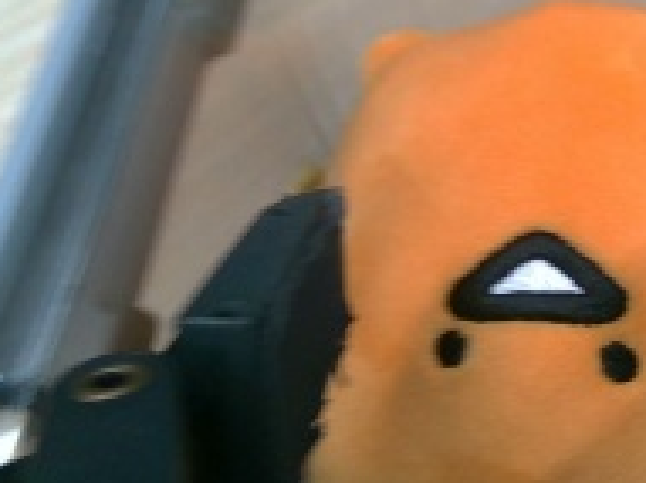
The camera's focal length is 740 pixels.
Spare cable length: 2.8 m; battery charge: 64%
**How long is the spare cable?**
2.8 m

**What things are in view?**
A plush toy, a dark gripper part and a blurry grey metallic bar are in view.

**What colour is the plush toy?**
The plush toy is orange.

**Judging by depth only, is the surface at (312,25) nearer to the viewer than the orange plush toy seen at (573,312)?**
Nope

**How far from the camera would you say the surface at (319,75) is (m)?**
0.275 m

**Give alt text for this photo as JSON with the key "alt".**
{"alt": "Close-up of a soft toy with a simple stitched face, beside a dark gripper part and a blurry metallic bar"}

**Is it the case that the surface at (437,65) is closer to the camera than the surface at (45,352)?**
Nope

